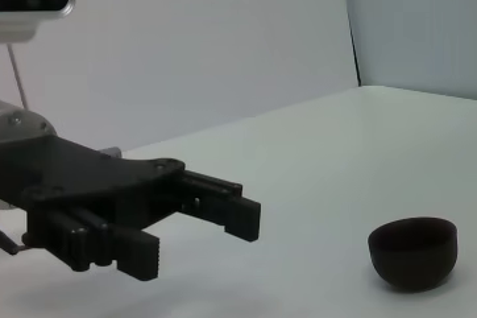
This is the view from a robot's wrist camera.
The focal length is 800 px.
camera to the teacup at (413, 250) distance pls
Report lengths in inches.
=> about 18.5in
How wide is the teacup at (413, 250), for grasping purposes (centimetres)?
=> about 4.8cm
